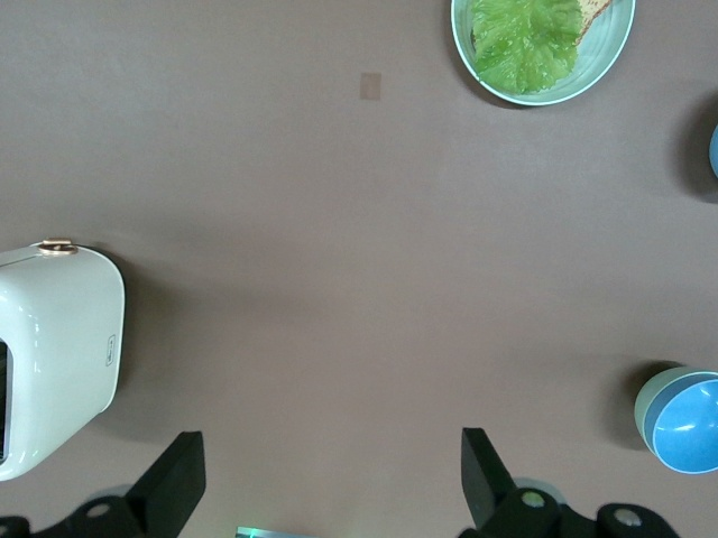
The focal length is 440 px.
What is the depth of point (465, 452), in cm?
14.3
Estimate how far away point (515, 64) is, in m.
0.473
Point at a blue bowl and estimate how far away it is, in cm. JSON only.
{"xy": [688, 425], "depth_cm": 57.1}
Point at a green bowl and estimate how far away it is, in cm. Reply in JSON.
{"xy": [650, 406], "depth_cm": 54.4}
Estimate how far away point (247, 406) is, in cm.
60.1
